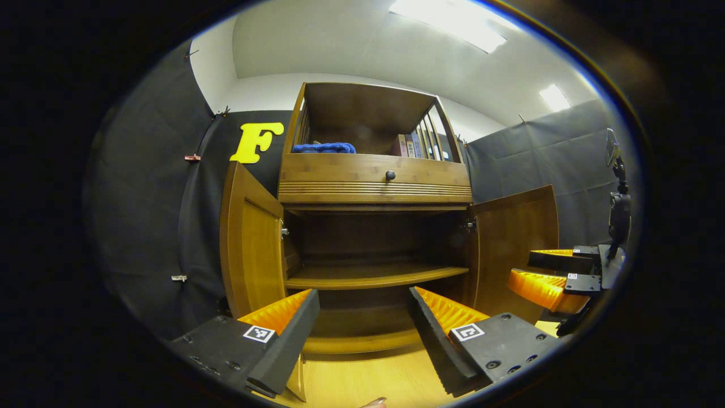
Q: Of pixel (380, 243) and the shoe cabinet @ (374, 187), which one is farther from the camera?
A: Pixel (380, 243)
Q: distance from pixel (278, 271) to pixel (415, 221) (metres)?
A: 0.661m
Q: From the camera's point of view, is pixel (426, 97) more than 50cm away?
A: Yes
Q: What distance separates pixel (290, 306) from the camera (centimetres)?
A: 10.7cm
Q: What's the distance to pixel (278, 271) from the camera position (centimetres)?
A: 35.0cm
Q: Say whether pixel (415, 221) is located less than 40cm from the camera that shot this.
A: No
